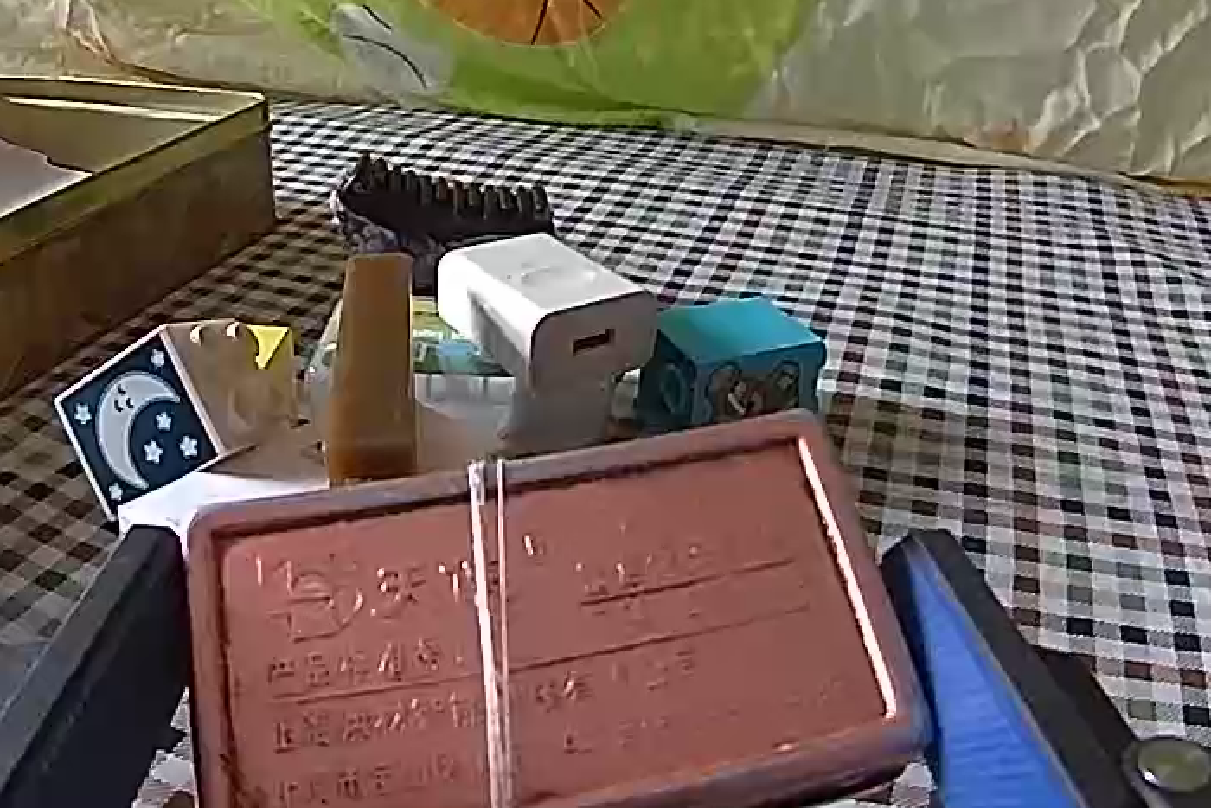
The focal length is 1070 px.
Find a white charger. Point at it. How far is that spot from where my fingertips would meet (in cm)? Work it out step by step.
Where the fingertips would meet: pixel (544, 549), depth ~ 12.9 cm
White charger: pixel (537, 303), depth ~ 24.9 cm
Forward = object depth - fingertip depth = 24.9 - 12.9 = 12.0 cm
Right of the fingertips ~ -0.1 cm
Down from the fingertips ~ -2.6 cm
Distance = sqrt(forward**2 + right**2 + down**2) = sqrt(12.0**2 + (-0.1)**2 + (-2.6)**2) = 12.3 cm
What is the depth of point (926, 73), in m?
0.485
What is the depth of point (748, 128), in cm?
52.6
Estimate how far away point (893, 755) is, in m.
0.092
